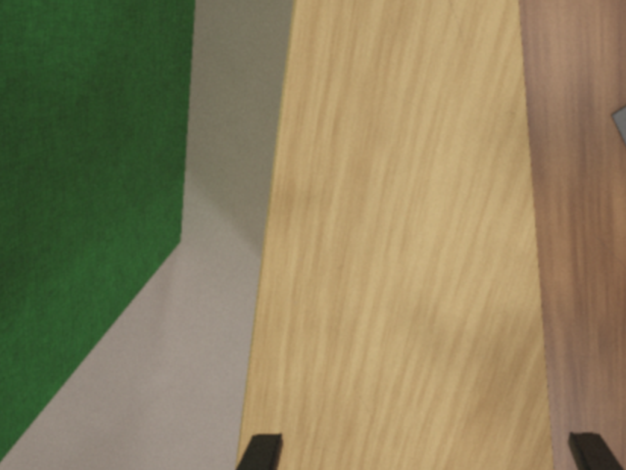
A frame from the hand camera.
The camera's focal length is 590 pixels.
Q1. The spot at pixel 491,202 and the spot at pixel 93,361: which of them is farther from the lens?
A1. The spot at pixel 93,361

Q2. Work out whether the spot at pixel 363,108 or the spot at pixel 361,404 is the more distant one.
A2. The spot at pixel 361,404

Q3. Measure how far the spot at pixel 93,361 and the spot at pixel 338,237 are from each other.
A3. 111.8 cm

Q4. What is the distance between the camera and the spot at pixel 338,237?
A4. 38.8 cm

Q5. is the camera less than 200 cm away from the spot at pixel 173,452
A5. Yes

Q6. the depth at the spot at pixel 619,49?
A6. 32.8 cm

Q7. Between the spot at pixel 173,452 and the spot at pixel 361,404, how far is it?
A7. 112.9 cm

Q8. Say how far the spot at pixel 619,49 is from the spot at pixel 491,202.
A8. 11.2 cm

